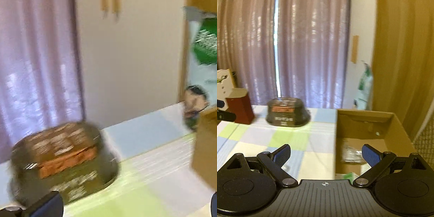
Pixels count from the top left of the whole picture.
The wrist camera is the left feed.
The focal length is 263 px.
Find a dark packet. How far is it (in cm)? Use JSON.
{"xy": [64, 165], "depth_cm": 39.4}
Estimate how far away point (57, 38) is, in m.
1.218
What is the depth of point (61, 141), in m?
0.414
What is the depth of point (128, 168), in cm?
49.6
